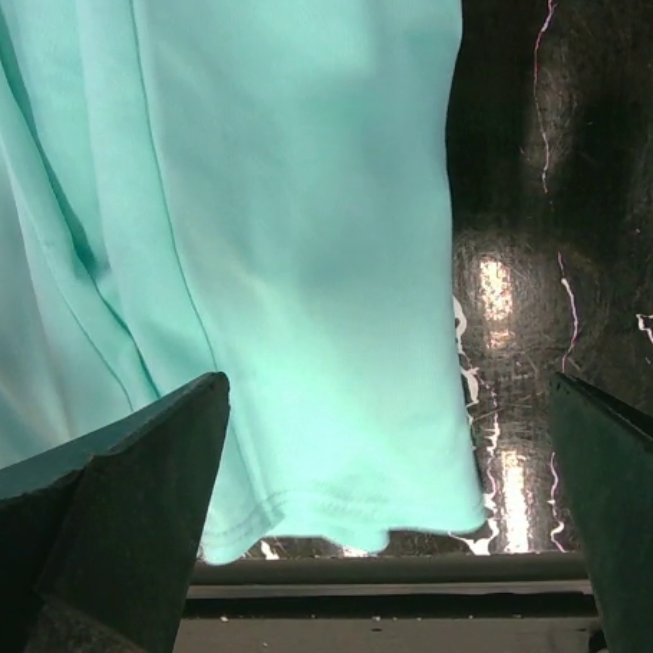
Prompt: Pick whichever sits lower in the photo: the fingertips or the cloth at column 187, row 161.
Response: The fingertips.

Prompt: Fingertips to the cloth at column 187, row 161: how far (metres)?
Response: 0.104 metres.

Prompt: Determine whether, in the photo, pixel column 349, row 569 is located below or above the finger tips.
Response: Below.

